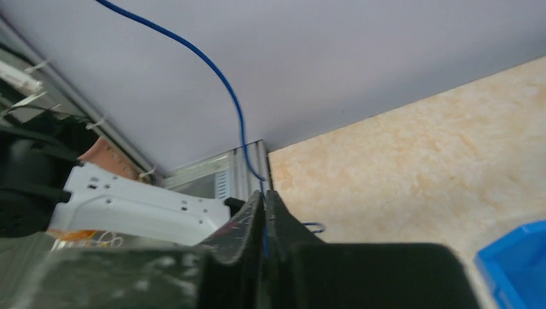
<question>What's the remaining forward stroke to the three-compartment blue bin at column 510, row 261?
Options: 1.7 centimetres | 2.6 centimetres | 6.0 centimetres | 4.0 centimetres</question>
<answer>4.0 centimetres</answer>
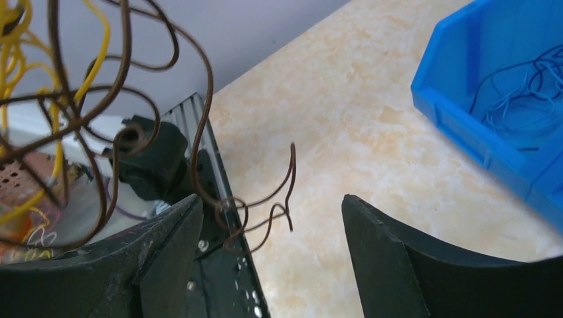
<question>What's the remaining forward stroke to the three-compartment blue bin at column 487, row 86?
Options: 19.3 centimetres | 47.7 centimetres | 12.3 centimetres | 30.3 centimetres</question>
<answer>19.3 centimetres</answer>
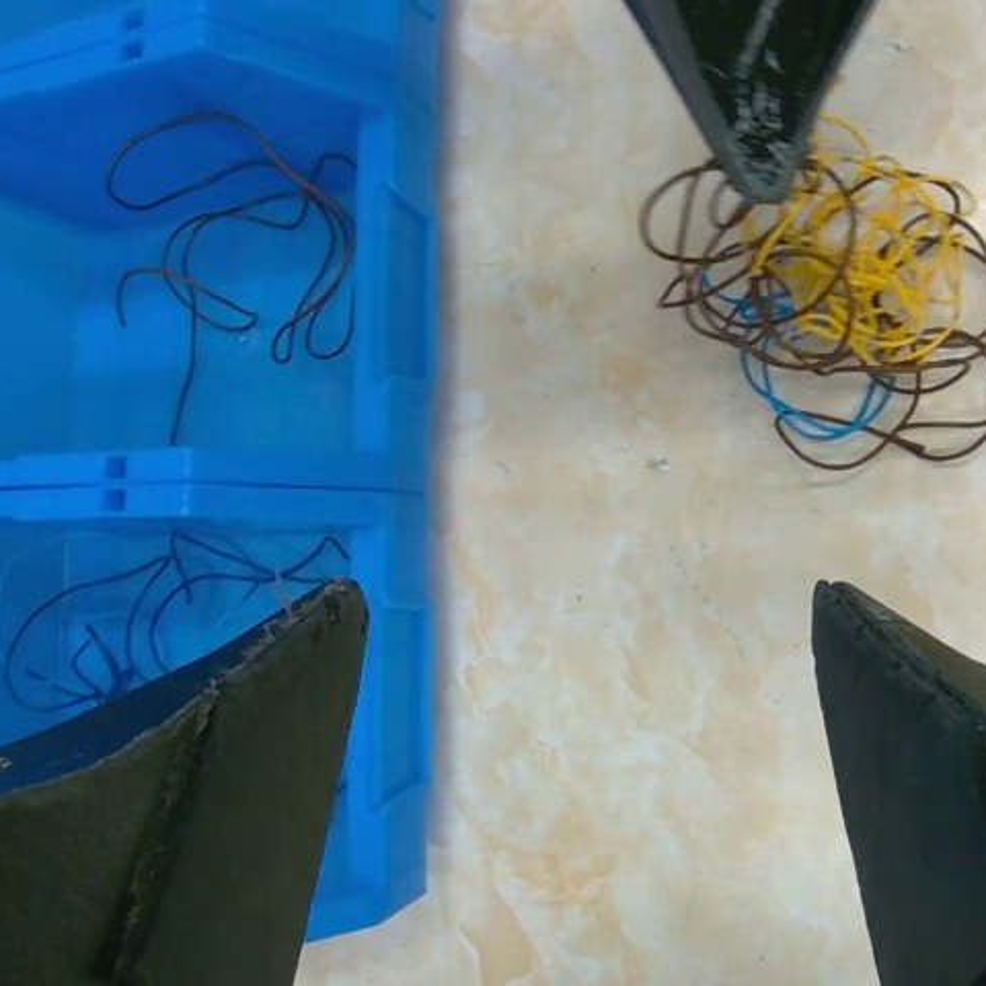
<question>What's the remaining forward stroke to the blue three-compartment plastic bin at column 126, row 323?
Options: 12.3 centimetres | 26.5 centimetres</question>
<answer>26.5 centimetres</answer>
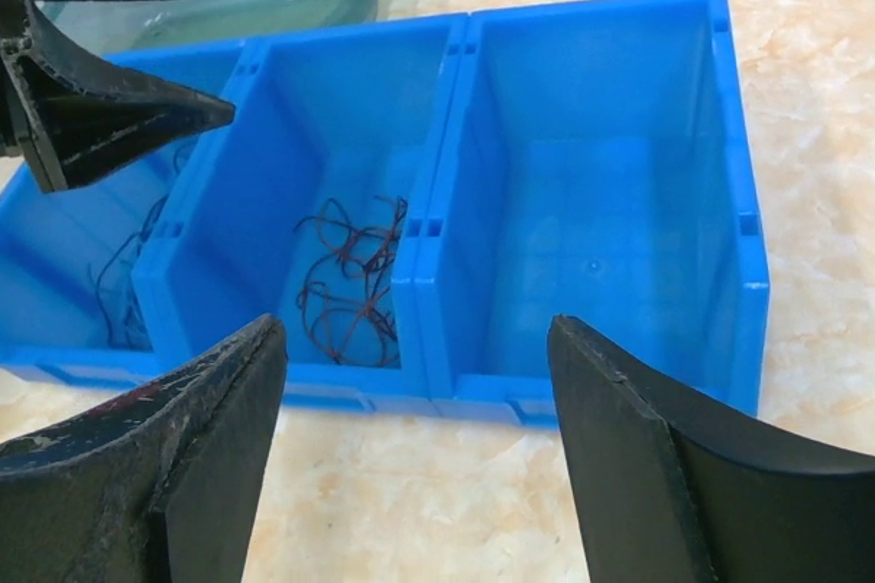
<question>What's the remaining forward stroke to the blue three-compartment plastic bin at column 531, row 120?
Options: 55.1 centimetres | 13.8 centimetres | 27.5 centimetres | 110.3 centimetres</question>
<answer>27.5 centimetres</answer>
